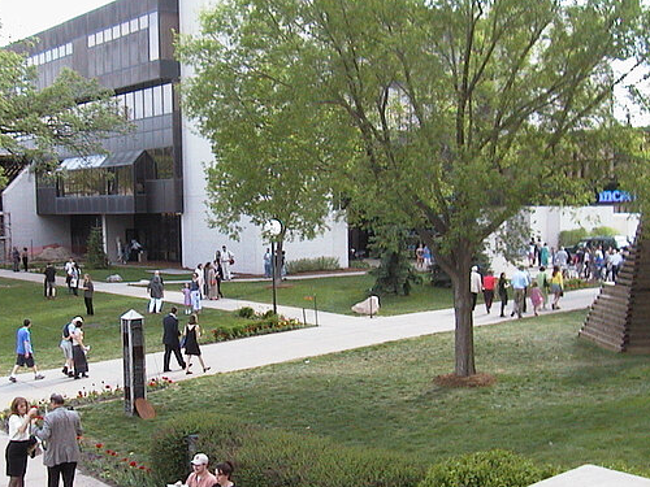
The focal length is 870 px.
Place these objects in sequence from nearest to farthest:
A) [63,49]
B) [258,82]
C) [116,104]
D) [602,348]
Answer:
1. [258,82]
2. [602,348]
3. [116,104]
4. [63,49]

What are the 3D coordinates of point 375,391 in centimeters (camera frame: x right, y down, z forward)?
(93, 277, 1626)

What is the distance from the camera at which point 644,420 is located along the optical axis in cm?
1301

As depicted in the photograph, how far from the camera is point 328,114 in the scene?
632 inches

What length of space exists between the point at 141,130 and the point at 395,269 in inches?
839

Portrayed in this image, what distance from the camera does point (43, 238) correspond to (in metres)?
61.0

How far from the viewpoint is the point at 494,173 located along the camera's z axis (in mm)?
14522

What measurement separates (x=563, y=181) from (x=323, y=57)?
15.1 feet

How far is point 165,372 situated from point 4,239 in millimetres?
44985

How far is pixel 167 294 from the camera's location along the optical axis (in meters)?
34.3

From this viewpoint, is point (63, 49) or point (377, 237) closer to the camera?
point (377, 237)

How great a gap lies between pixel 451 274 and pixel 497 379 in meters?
2.18

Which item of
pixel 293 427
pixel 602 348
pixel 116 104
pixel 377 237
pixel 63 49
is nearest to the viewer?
pixel 293 427

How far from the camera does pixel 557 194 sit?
1533 centimetres

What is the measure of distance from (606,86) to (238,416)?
840cm

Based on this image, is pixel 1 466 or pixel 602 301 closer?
pixel 1 466

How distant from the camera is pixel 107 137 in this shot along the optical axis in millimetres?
43864

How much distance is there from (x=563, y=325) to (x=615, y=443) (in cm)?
1251

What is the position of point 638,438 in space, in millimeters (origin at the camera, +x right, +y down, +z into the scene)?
(4217, 2633, 11940)

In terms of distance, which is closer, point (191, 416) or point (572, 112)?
point (191, 416)

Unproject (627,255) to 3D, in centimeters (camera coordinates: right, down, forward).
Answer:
(685, 28, 2037)

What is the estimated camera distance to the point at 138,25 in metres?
45.7

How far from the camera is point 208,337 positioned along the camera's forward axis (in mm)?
23651
